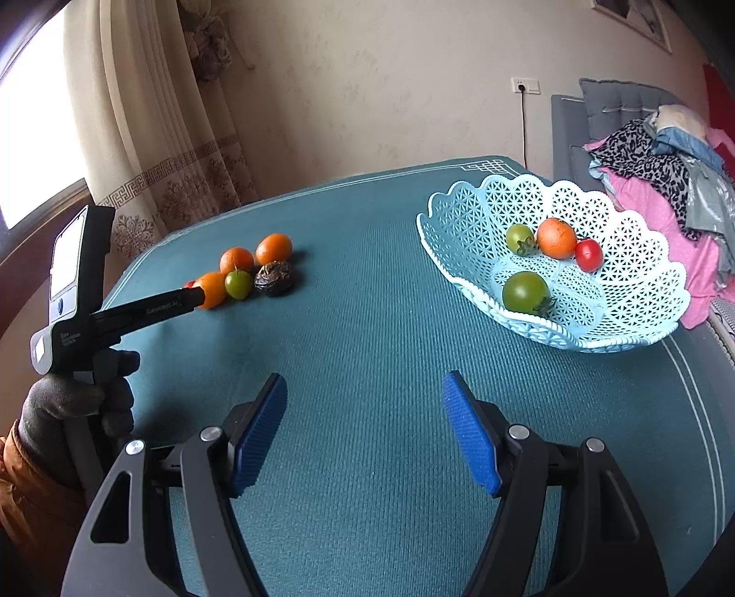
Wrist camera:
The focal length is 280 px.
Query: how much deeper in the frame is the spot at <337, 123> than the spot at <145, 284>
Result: 82.7 centimetres.
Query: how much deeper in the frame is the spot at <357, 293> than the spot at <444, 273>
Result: 9.5 centimetres.
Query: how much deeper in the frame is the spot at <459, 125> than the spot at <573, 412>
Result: 105.7 centimetres.
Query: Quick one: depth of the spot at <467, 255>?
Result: 21.9 centimetres.
